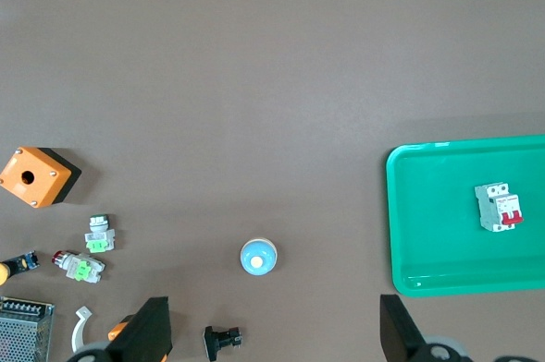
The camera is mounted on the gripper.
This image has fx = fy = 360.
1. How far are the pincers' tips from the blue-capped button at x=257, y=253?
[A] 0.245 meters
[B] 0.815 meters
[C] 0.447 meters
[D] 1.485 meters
C
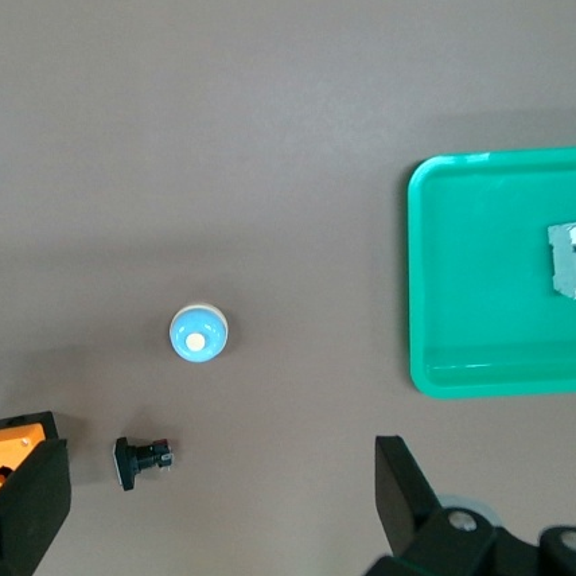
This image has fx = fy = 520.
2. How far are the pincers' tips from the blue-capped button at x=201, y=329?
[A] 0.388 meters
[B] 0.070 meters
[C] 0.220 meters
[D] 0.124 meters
A
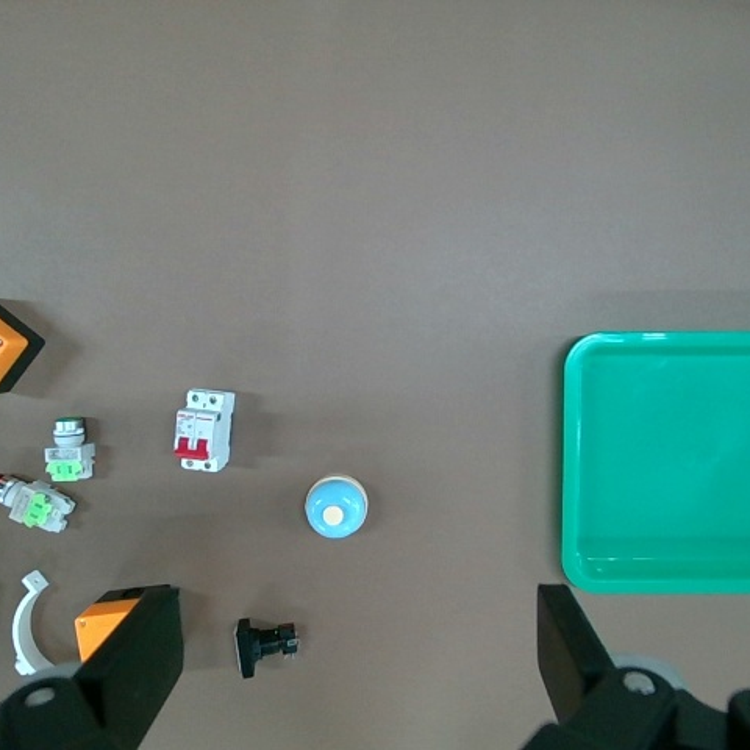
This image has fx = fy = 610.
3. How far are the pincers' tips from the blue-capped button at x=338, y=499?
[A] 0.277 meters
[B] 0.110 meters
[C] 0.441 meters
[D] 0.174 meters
C
